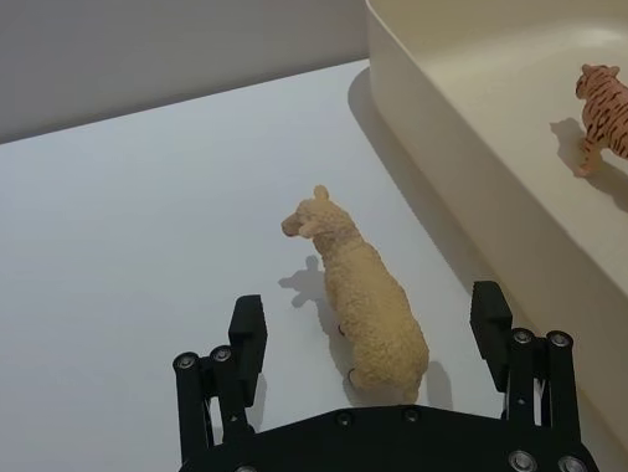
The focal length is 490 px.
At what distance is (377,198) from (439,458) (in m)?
0.189

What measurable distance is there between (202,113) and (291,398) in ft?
0.664

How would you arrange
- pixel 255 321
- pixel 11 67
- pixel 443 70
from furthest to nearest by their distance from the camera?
pixel 443 70
pixel 11 67
pixel 255 321

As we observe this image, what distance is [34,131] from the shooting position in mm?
323

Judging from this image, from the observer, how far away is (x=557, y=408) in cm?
13.7

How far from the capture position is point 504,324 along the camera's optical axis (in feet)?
0.528

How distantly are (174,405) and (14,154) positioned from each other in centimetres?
19.7

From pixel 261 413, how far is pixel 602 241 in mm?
195

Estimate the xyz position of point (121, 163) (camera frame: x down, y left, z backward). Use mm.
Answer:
(-45, 118, -305)

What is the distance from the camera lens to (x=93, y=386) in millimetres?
225

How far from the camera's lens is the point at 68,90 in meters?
0.312

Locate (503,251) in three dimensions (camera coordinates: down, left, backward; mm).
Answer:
(7, -86, -218)

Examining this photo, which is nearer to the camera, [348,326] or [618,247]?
[348,326]

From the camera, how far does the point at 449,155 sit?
233mm

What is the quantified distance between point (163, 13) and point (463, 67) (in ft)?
0.688

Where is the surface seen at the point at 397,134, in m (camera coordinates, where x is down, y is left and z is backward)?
(-0.062, -0.052, -0.296)

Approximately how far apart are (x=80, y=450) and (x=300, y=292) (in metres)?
0.114

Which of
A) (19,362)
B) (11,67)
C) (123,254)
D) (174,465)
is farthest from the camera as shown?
(11,67)

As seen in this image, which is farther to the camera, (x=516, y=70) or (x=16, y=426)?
(x=516, y=70)

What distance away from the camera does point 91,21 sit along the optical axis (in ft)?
0.934

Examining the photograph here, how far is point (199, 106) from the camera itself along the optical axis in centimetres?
33.9

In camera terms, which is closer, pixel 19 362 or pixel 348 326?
pixel 348 326

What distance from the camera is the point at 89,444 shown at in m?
0.212
